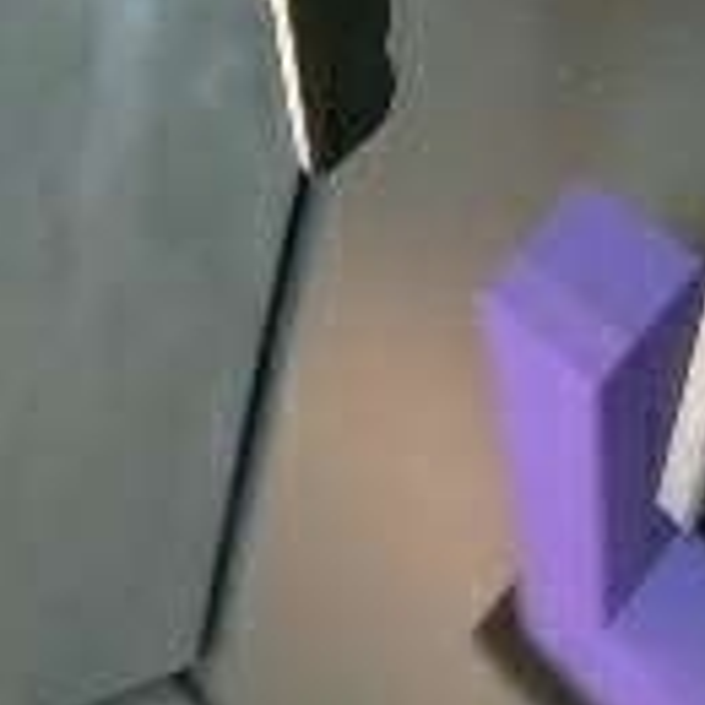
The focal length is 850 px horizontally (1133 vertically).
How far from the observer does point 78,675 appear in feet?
1.32

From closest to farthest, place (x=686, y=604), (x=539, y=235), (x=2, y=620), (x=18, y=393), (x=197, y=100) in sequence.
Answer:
(x=539, y=235)
(x=686, y=604)
(x=197, y=100)
(x=18, y=393)
(x=2, y=620)

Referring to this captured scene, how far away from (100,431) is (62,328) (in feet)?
0.12

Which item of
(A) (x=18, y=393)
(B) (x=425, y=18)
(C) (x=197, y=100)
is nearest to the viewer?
(B) (x=425, y=18)

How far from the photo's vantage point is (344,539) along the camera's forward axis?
1.085 ft

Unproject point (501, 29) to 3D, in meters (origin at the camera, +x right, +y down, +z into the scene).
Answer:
(0.048, -0.076, 0.271)

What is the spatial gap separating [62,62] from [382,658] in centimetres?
20.3

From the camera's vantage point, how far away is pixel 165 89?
1.083 ft

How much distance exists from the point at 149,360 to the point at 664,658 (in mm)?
240

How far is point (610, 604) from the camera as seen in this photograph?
0.18 m

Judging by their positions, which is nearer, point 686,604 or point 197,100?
point 686,604

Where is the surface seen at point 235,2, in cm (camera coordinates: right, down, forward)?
(-4.1, -9.3, 31.9)

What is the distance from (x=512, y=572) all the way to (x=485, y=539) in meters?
0.01

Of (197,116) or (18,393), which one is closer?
(197,116)

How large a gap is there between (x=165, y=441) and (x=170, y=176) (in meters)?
0.09

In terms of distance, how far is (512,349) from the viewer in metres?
0.16

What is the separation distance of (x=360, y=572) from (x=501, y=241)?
0.373 feet

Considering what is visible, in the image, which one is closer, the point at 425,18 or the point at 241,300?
the point at 425,18

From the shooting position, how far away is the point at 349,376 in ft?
1.07

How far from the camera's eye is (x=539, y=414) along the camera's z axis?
0.532 feet

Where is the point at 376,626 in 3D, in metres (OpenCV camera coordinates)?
(0.009, 0.079, 0.319)

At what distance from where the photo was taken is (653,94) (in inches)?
9.17

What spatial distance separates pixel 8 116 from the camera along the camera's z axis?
1.114 feet
